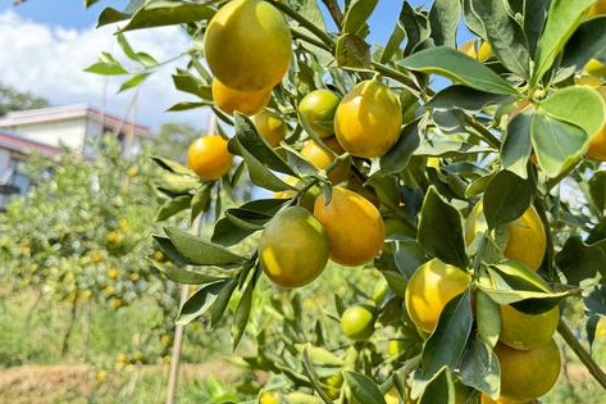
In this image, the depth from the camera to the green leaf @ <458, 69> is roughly 37.6 cm.
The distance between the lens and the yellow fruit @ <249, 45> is 38.6 cm.
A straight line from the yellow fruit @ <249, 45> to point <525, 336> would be 17.1 cm long.
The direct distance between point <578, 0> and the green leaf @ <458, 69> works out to 5.3 cm.
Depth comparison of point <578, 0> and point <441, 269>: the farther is point <441, 269>.
